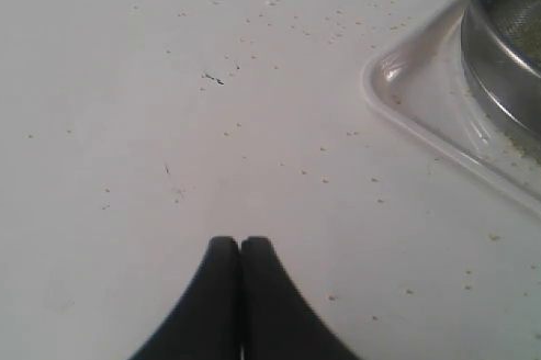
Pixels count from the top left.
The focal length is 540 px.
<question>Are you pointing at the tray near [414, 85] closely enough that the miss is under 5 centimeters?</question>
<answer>no</answer>
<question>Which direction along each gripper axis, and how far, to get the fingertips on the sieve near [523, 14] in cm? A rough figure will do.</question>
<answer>right by 18 centimeters, up by 2 centimeters, forward by 23 centimeters</answer>
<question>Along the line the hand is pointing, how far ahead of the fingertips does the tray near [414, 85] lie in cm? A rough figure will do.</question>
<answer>20 centimeters</answer>
